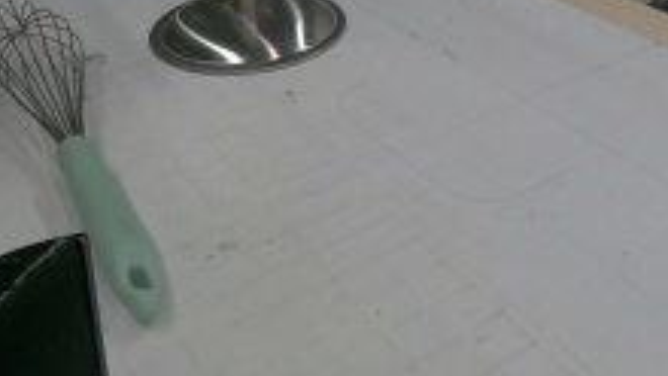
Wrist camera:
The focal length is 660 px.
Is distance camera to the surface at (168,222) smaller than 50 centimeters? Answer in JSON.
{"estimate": true}

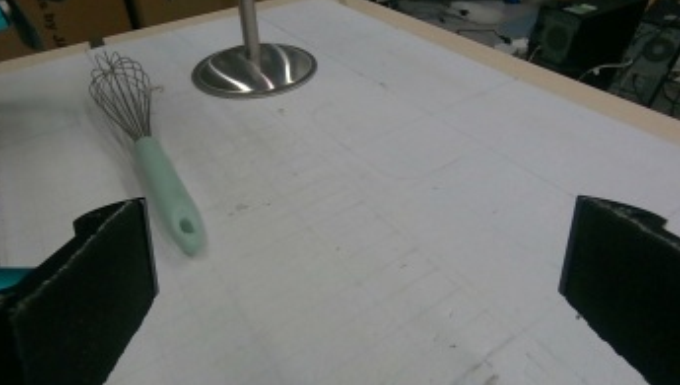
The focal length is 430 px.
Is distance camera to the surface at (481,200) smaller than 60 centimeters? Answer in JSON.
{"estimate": true}

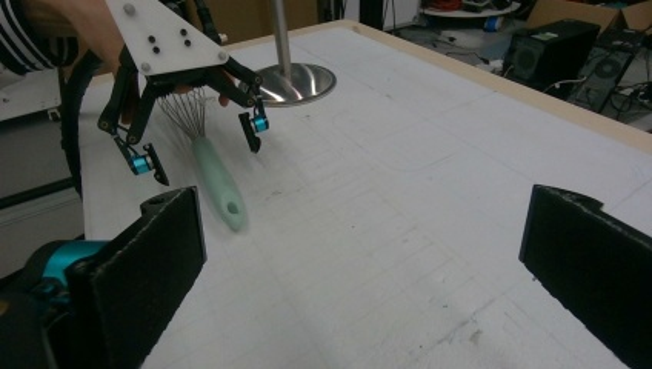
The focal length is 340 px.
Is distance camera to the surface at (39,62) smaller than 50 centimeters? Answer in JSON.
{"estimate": true}

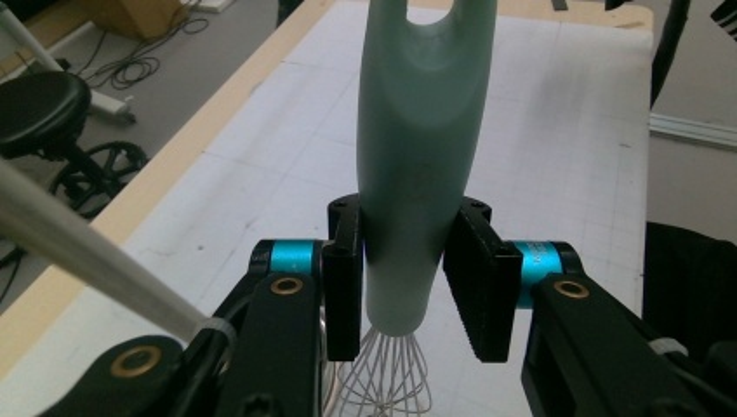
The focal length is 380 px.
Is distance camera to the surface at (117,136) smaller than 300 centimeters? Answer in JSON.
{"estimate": true}

